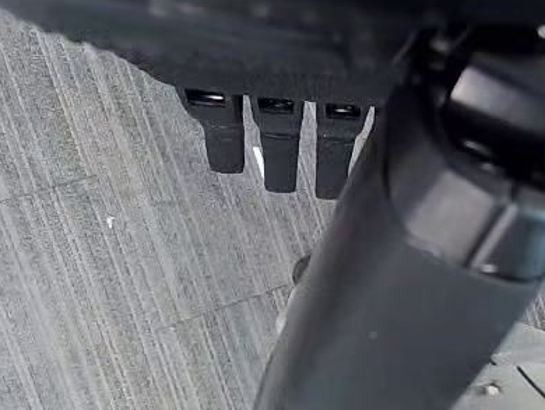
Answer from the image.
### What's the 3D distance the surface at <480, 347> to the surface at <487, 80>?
approx. 38 mm

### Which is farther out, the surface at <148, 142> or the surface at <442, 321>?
the surface at <148, 142>

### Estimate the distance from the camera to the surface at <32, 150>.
approx. 660 mm

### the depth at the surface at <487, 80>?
approx. 48 mm

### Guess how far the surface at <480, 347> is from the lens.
approx. 57 mm

